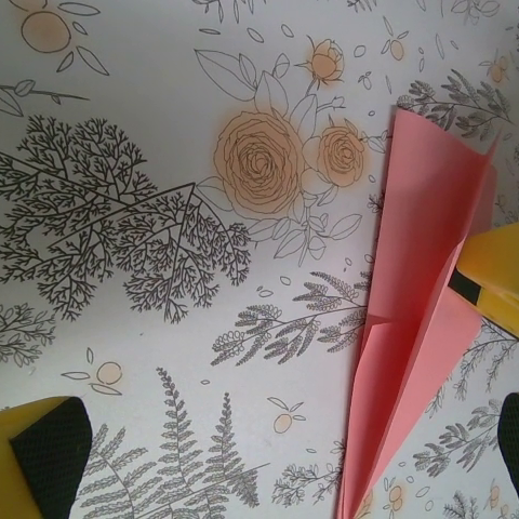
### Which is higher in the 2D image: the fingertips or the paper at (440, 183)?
The paper at (440, 183) is higher in the 2D image.

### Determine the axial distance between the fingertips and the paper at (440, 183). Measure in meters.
Roughly 0.143 meters.

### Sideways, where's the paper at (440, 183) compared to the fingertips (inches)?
Just about 3.1 inches to the right.

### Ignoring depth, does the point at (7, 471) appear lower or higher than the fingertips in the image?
In the image, the point at (7, 471) appears lower than the fingertips.

